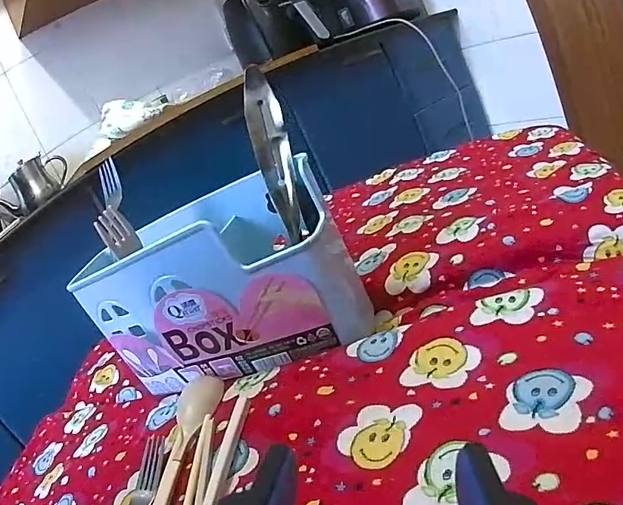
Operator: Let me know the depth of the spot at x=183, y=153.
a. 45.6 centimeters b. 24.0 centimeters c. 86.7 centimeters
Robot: c
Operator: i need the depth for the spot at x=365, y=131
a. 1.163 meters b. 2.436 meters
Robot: a
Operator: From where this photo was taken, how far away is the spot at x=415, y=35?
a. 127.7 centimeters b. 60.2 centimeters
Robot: a
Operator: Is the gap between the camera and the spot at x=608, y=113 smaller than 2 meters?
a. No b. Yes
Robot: b
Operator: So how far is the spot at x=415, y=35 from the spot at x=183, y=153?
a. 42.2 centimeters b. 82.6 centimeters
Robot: b
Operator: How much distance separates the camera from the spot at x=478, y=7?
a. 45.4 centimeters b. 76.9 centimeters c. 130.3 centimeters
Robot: c
